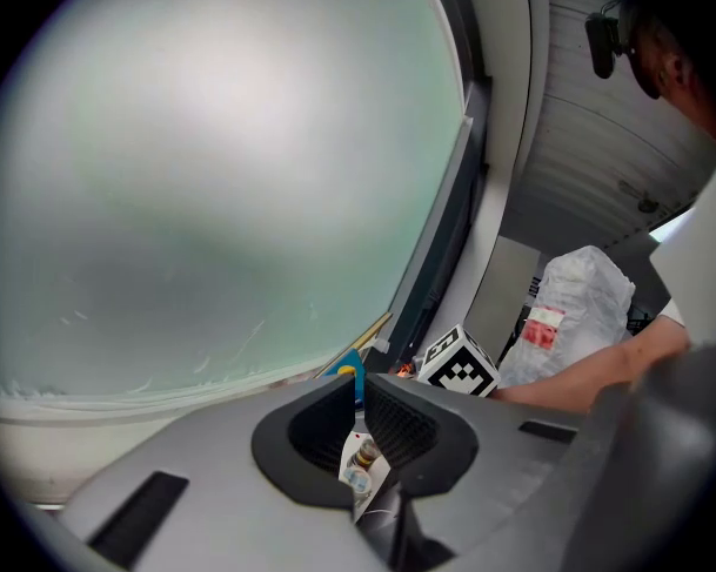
(1) Please tell me the depth of the surface at <388, 128> as seen from the camera. Report lengths in millimetres. Tell me briefly.
Solution: 300 millimetres from the camera.
(2) Work out how far the surface at <225, 314> is from the surface at <388, 128>. Report lengths in millimetres. Tell me briefly.
Solution: About 455 millimetres.
(3) What's the z-distance of the surface at <479, 343> from the camera in millimetres? Tell me briefly.
Solution: It's roughly 1341 millimetres from the lens.
(4) At what distance from the camera does the surface at <281, 340> appear in millimetres? Tell me briefly.
Solution: About 311 millimetres from the camera.
(5) Tell me which of the surface at <225, 314> and the surface at <456, 202> is more distant from the lens. Tell me briefly.
Solution: The surface at <456, 202> sits farther back.
(6) Calculate the distance from the surface at <281, 340> to the surface at <456, 202>. Report lengths in millimetres. Tell me briefly.
Solution: About 819 millimetres, straight-line.
(7) Depth reading at the surface at <307, 338> in millimetres? Tell me briefly.
Solution: 373 millimetres.
(8) Can you tell how far the surface at <287, 159> is from the camera in millimetres? Tell me briefly.
Solution: The camera is 191 millimetres from the surface at <287, 159>.
